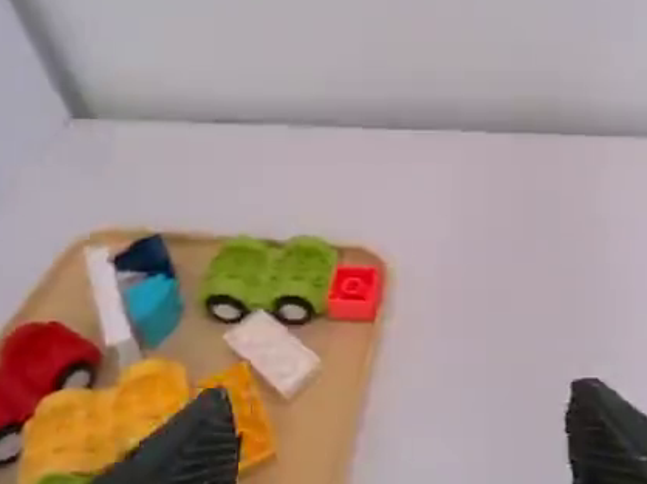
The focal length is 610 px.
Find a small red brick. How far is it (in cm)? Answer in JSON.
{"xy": [353, 291], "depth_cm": 42.0}
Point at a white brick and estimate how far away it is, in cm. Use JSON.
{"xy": [274, 353], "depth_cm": 38.8}
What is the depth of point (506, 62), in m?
0.550
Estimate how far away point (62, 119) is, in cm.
64.0
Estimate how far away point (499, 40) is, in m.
0.538
